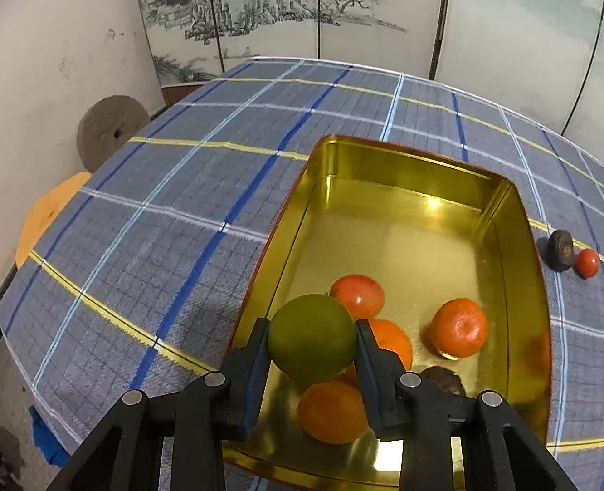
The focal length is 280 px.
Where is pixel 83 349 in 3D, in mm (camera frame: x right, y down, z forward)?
(-177, 82, 162)

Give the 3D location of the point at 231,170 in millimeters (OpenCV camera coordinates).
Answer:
(-72, -78, 274)

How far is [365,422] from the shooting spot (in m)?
0.115

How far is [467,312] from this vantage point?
0.464ft

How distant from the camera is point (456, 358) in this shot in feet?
0.468

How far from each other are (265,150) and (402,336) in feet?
0.780

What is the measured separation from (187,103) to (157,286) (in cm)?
34.4

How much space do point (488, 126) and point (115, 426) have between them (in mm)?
508

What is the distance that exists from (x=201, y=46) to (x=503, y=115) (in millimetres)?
1332

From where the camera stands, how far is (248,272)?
0.202 metres

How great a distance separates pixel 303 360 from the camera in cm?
9.5

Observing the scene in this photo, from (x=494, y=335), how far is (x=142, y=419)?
21.2cm

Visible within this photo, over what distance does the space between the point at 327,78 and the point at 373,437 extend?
19.81 inches

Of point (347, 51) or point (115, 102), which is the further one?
point (115, 102)

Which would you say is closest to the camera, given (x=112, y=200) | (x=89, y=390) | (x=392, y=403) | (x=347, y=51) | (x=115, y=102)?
(x=392, y=403)

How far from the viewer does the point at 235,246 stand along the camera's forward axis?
21.6 centimetres

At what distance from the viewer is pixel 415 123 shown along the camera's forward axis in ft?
1.078

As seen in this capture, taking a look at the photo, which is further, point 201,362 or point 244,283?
point 244,283

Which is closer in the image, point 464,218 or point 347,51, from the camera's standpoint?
point 464,218

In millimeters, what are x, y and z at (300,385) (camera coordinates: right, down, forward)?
(-1, 84, 152)

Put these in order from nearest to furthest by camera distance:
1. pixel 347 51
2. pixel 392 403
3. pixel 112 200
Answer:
pixel 392 403 → pixel 112 200 → pixel 347 51

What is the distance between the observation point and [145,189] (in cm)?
26.8

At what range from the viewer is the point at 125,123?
1188mm
